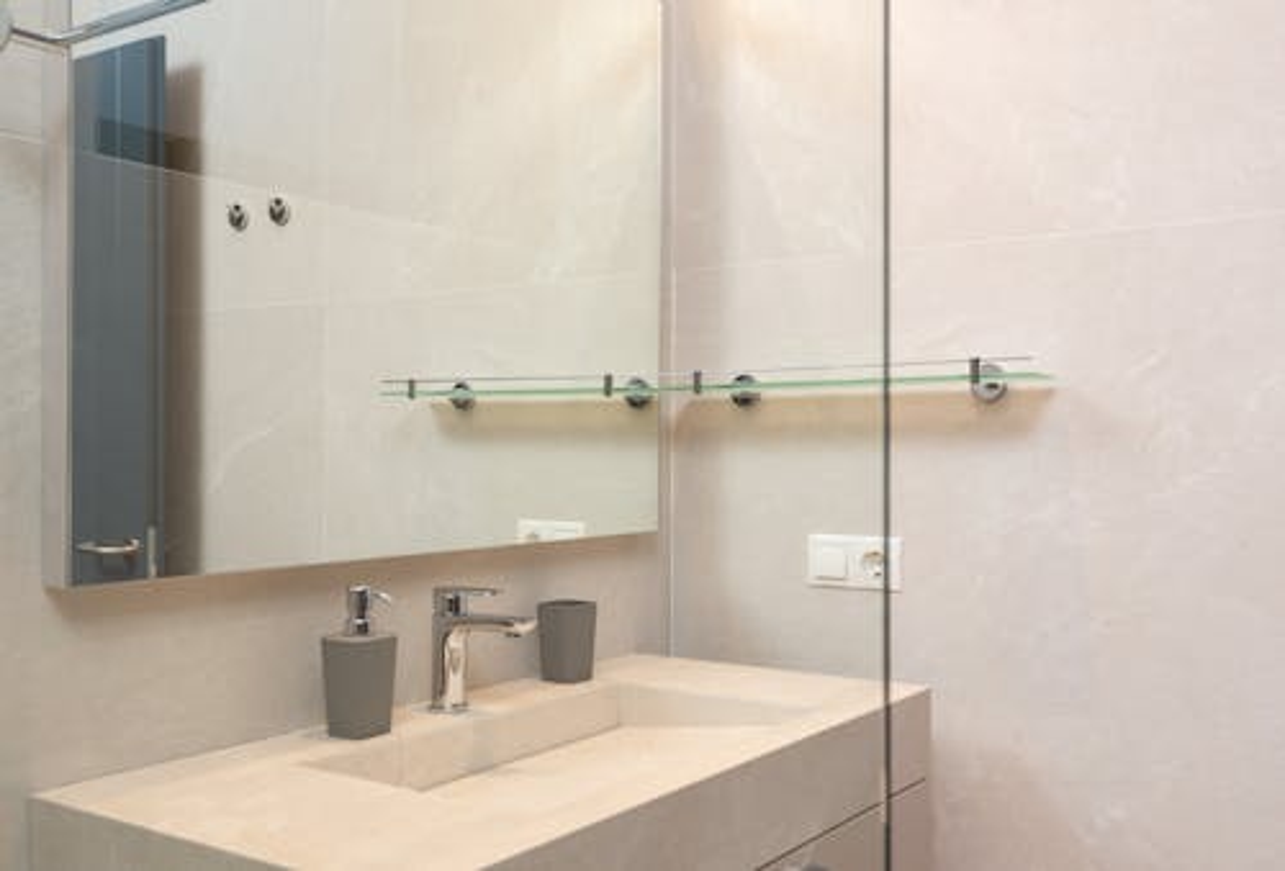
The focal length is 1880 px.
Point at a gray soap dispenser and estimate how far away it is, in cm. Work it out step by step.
Pixel: (361, 669)
Opposite edges: (358, 736), (363, 587)
Size in the image = sqrt((363 - 358)**2 + (736 - 587)**2) = 149 px
Actual size ~ 17.9 cm
Depth = focal length * actual size / size in the image = 1880 * 17.9 / 149 = 225.9 cm
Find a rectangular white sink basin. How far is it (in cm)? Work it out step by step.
Pixel: (553, 730)
Opposite edges: (317, 761), (800, 710)
Size in the image = sqrt((800 - 317)**2 + (761 - 710)**2) = 486 px
Actual size ~ 63.3 cm
Depth = focal length * actual size / size in the image = 1880 * 63.3 / 486 = 244.9 cm
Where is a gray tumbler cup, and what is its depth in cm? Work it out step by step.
Pixel: (566, 641)
Opposite edges: (566, 682), (569, 599)
Size in the image = sqrt((569 - 566)**2 + (682 - 599)**2) = 83 px
Actual size ~ 11.4 cm
Depth = focal length * actual size / size in the image = 1880 * 11.4 / 83 = 258.2 cm
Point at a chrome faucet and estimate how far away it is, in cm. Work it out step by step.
Pixel: (458, 641)
Opposite edges: (435, 710), (481, 587)
Size in the image = sqrt((481 - 435)**2 + (710 - 587)**2) = 131 px
Actual size ~ 17.0 cm
Depth = focal length * actual size / size in the image = 1880 * 17.0 / 131 = 244.0 cm
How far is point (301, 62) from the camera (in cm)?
227.6
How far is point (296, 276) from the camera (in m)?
2.27
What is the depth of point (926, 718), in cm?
269.5
